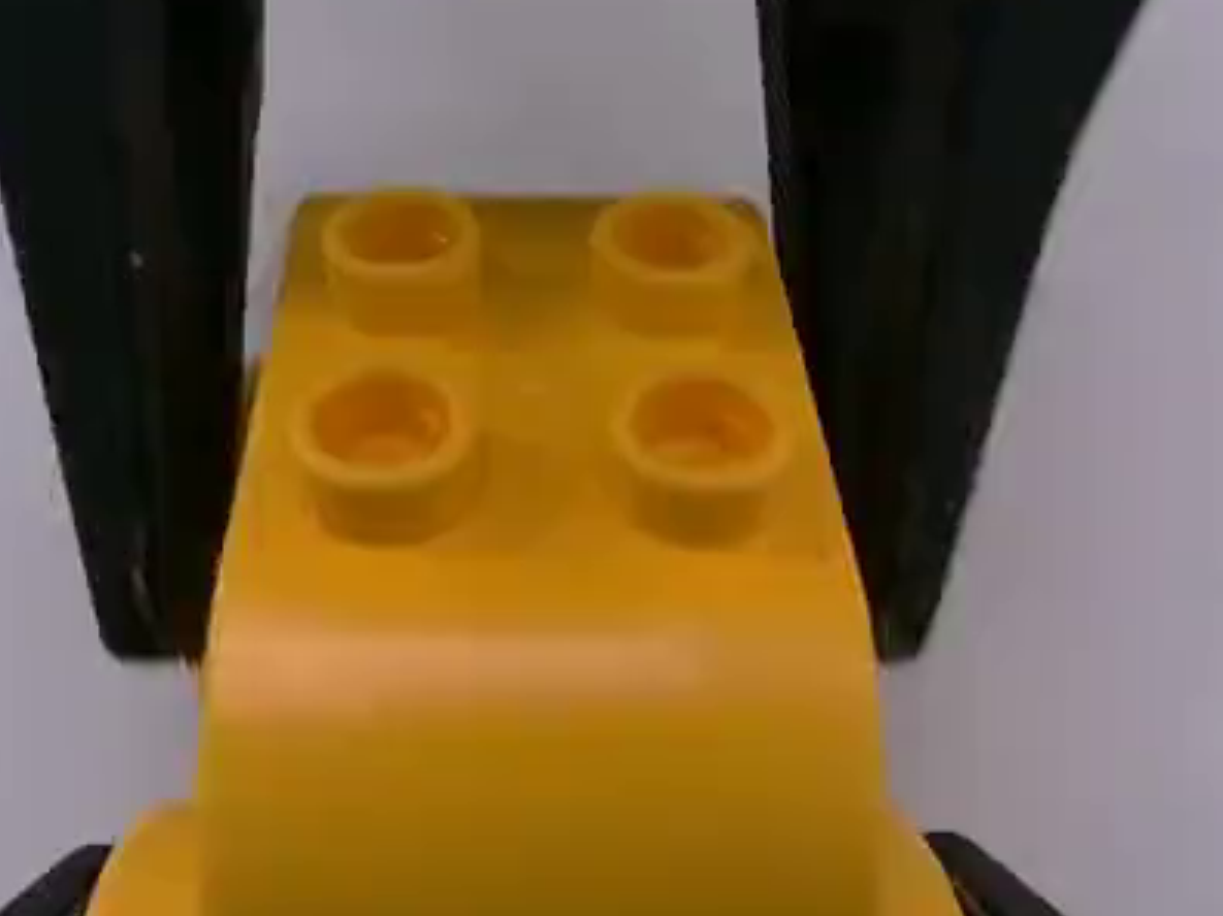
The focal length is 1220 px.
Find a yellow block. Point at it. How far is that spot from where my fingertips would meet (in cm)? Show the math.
Where the fingertips would meet: at (532, 911), depth ≈ 9.5 cm
Yellow block: at (543, 793), depth ≈ 6.2 cm
Ahead = object depth - fingertip depth = 6.2 - 9.5 = -3.3 cm
Right of the fingertips ≈ 0.0 cm
Down from the fingertips ≈ -1.8 cm
Straight-line distance = sqrt(ahead^2 + right^2 + down^2) = sqrt((-3.3)^2 + 0.0^2 + (-1.8)^2) = 3.8 cm
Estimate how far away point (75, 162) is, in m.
0.075
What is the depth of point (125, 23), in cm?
7.4
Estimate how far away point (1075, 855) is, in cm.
11.5
